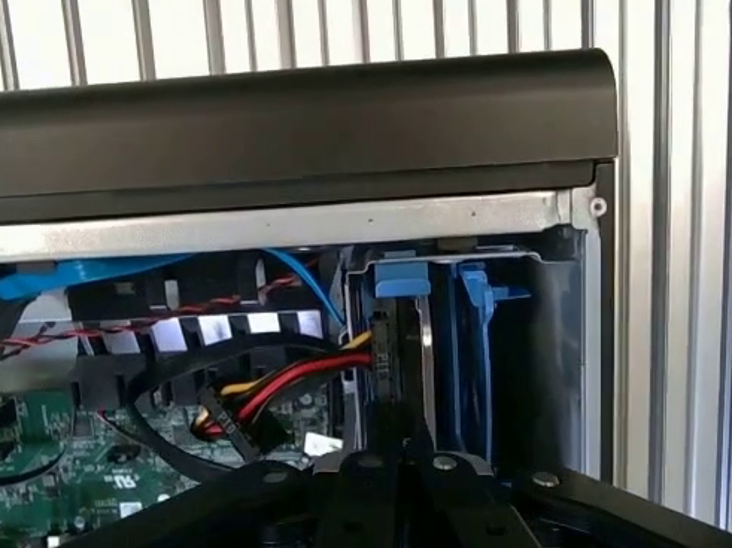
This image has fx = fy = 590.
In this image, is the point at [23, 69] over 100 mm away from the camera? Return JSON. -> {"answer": true}
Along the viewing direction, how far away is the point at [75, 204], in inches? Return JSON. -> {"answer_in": 6.3}
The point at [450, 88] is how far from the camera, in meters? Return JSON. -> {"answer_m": 0.154}
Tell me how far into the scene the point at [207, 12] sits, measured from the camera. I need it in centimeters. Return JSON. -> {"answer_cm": 31.5}
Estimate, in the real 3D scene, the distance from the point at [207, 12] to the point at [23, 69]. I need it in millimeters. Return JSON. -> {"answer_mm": 111}
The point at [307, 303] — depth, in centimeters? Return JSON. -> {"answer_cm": 23.3}
